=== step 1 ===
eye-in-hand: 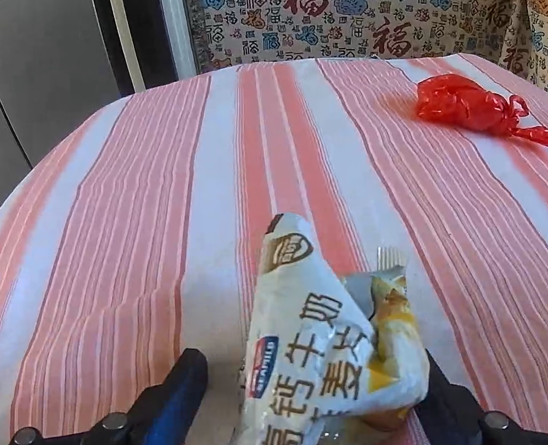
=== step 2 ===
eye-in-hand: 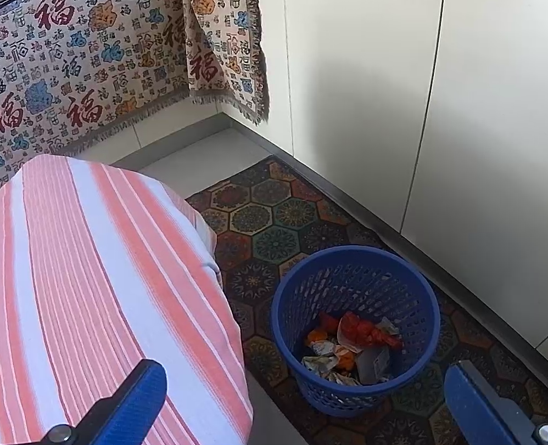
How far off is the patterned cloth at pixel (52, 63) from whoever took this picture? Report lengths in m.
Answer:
Maybe 0.758 m.
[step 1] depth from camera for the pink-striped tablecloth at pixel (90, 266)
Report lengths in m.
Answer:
The depth is 0.175 m.
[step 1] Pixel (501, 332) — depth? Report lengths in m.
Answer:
That's 0.122 m.
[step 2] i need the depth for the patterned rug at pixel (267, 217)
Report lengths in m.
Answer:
The depth is 0.967 m.
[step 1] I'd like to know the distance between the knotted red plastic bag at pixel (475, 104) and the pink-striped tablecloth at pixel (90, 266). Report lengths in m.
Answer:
Around 0.291 m.
